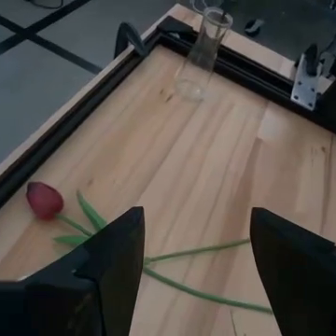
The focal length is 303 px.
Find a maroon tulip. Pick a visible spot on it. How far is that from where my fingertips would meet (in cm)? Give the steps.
Where the fingertips would meet: at (202, 223), depth ≈ 11.0 cm
Maroon tulip: at (44, 200), depth ≈ 33.6 cm
Ahead = object depth - fingertip depth = 33.6 - 11.0 = 22.6 cm
Right of the fingertips ≈ -15.5 cm
Down from the fingertips ≈ 1.4 cm
Distance = √(ahead² + right² + down²) = √(22.6² + (-15.5)² + 1.4²) = 27.4 cm
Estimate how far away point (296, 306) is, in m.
0.08
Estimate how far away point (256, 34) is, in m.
2.46
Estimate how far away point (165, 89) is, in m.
0.53
